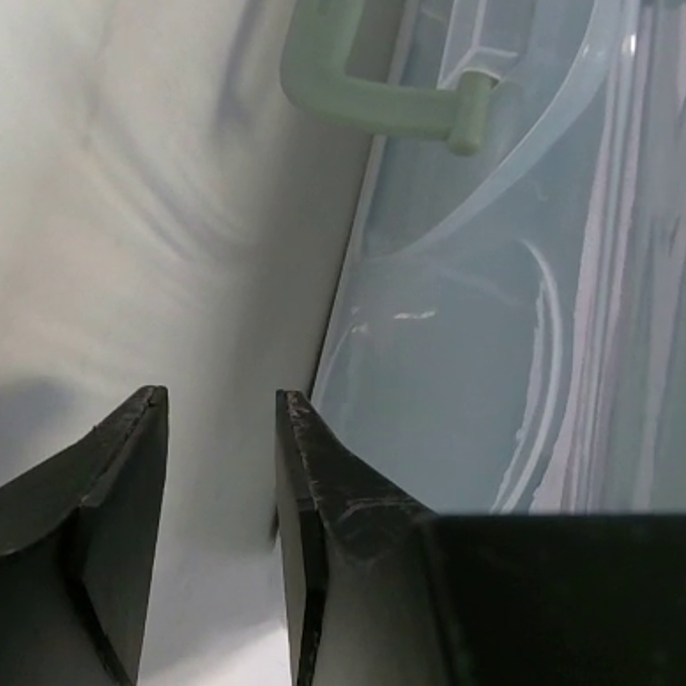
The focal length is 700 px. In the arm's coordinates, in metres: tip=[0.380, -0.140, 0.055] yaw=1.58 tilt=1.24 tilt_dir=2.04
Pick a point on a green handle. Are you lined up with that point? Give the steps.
Green handle: pixel (373, 98)
Going straight down, the gripper lands at: (62, 369)
Offset right in the picture ~ 0.106 m
Offset up in the picture ~ 0.050 m
Picture right, in the arm's axes = (cos(yaw), sin(yaw)) = (cos(1.58), sin(1.58)) = (-0.009, 1.000)
Picture up, in the arm's axes = (-sin(yaw), cos(yaw)) = (-1.000, -0.009)
Move = offset right * picture right + offset up * picture up = 0.106 * (-0.009, 1.000) + 0.050 * (-1.000, -0.009) = (-0.051, 0.106) m
New position = tip + move = (0.380, -0.140) + (-0.051, 0.106) = (0.329, -0.034) m
Length of the move = sqrt((-0.051)**2 + 0.106**2) = 0.118 m
Lined up (within 0.02 m)? 0.118 >= 0.02, so no
